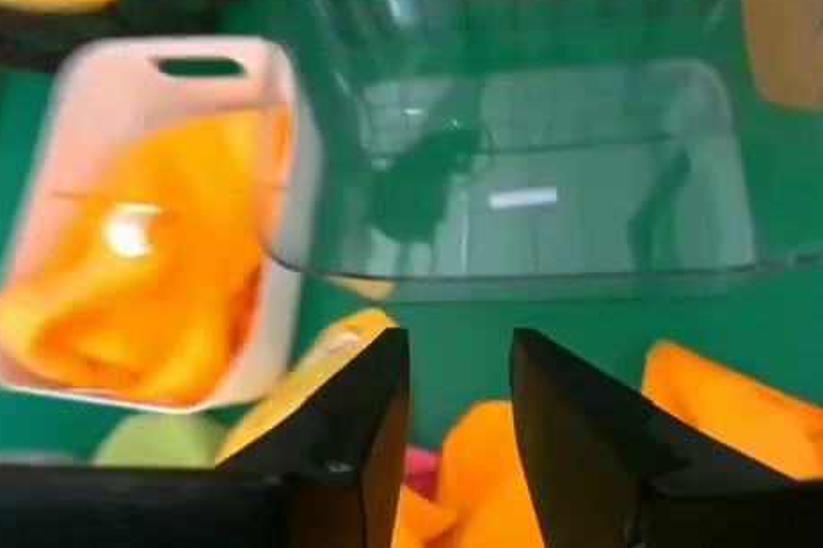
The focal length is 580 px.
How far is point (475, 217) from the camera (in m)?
0.351
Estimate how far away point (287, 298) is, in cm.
33.1
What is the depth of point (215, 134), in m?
0.345
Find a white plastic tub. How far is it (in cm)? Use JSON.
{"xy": [119, 100], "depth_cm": 34.6}
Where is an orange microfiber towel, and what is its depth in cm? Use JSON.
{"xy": [123, 319], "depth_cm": 27.1}
